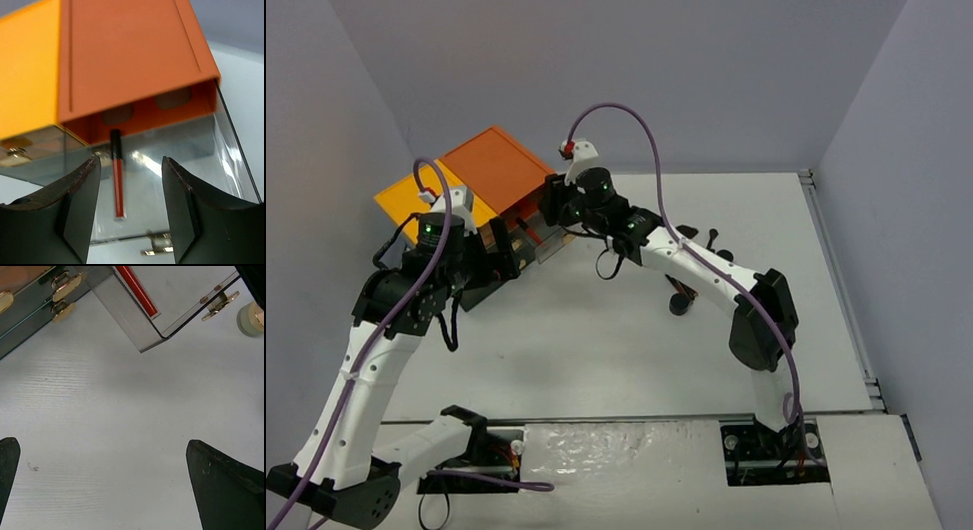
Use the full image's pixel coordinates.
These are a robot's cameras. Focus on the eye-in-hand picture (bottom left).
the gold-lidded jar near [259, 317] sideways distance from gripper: right: 234 millimetres
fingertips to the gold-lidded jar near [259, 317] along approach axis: 318 millimetres
